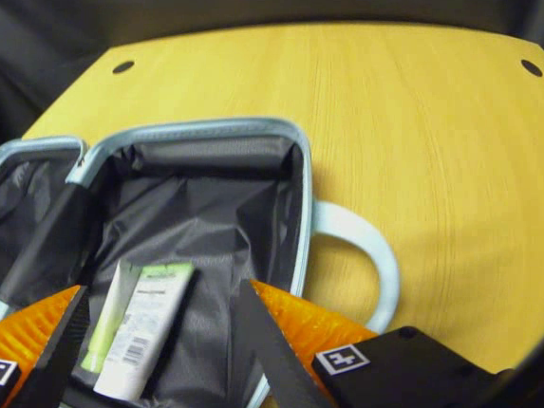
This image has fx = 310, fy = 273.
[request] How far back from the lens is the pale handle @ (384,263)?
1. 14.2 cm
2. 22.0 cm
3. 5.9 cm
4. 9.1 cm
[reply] 2
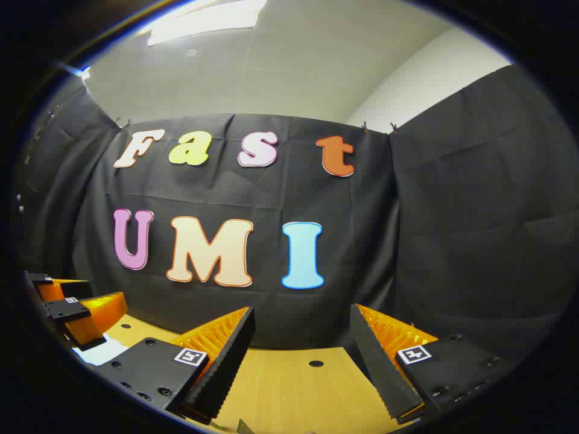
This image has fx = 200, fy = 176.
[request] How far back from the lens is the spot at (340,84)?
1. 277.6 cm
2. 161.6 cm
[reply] 2
